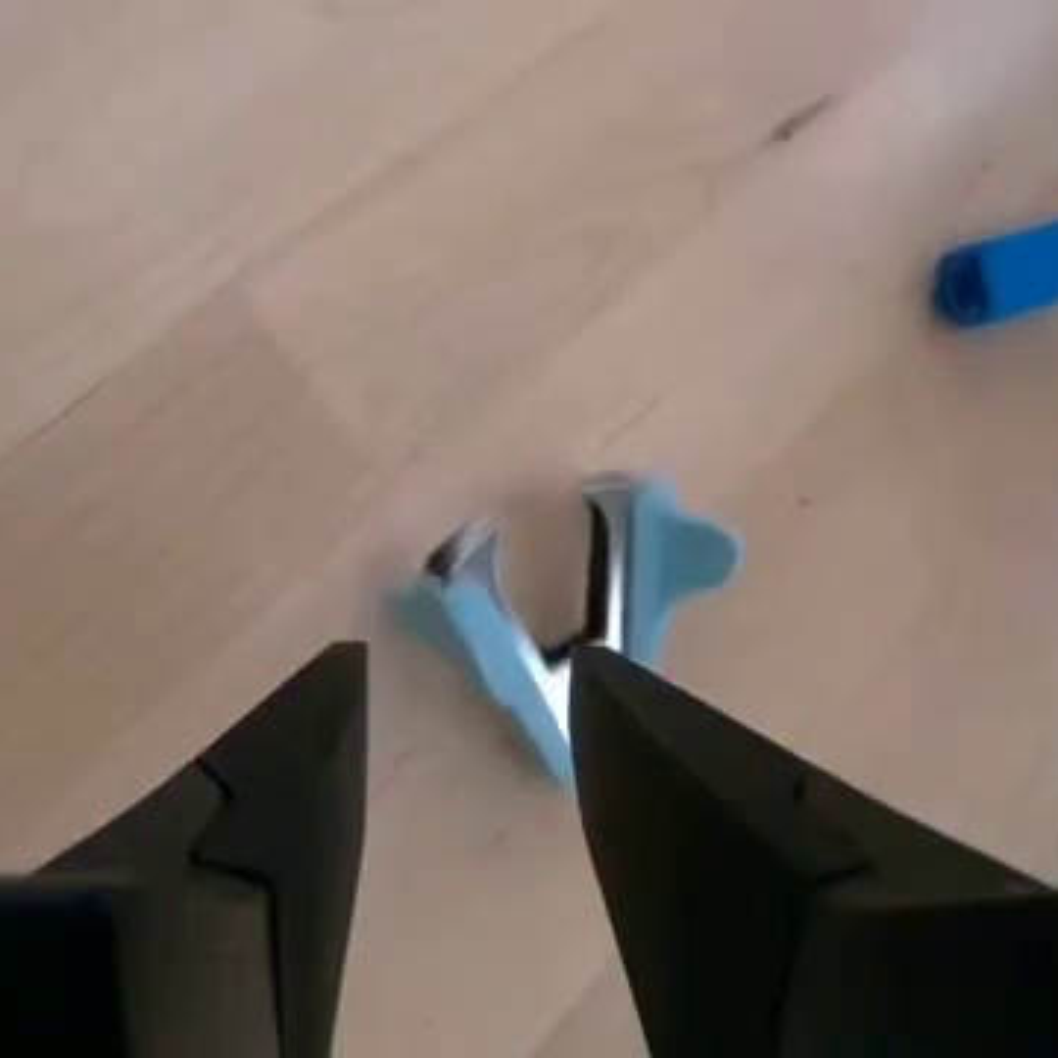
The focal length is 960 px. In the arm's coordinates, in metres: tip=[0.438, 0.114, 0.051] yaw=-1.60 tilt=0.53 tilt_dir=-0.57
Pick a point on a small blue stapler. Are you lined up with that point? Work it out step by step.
Small blue stapler: pixel (1033, 265)
Going straight down, the gripper lands at: (354, 667)
Offset right in the image ~ 0.142 m
Offset up in the image ~ 0.083 m
Image right, in the arm's axes = (cos(yaw), sin(yaw)) = (cos(-1.60), sin(-1.60)) = (-0.029, -1.000)
Image up, in the arm's axes = (-sin(yaw), cos(yaw)) = (1.000, -0.029)
Move = offset right * image right + offset up * image up = 0.142 * (-0.029, -1.000) + 0.083 * (1.000, -0.029) = (0.079, -0.144) m
New position = tip + move = (0.438, 0.114) + (0.079, -0.144) = (0.517, -0.030) m
Length of the move = sqrt(0.079**2 + (-0.144)**2) = 0.164 m
Lined up (within 0.02 m)? 0.164 >= 0.02, so no
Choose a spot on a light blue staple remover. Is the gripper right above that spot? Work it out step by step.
Light blue staple remover: pixel (650, 559)
Going straight down, the gripper lands at: (354, 667)
Offset right in the image ~ 0.054 m
Offset up in the image ~ 0.020 m
Image right, in the arm's axes = (cos(yaw), sin(yaw)) = (cos(-1.60), sin(-1.60)) = (-0.029, -1.000)
Image up, in the arm's axes = (-sin(yaw), cos(yaw)) = (1.000, -0.029)
Move = offset right * image right + offset up * image up = 0.054 * (-0.029, -1.000) + 0.020 * (1.000, -0.029) = (0.018, -0.055) m
New position = tip + move = (0.438, 0.114) + (0.018, -0.055) = (0.456, 0.059) m
Length of the move = sqrt(0.018**2 + (-0.055)**2) = 0.058 m
Lined up (within 0.02 m)? 0.058 >= 0.02, so no
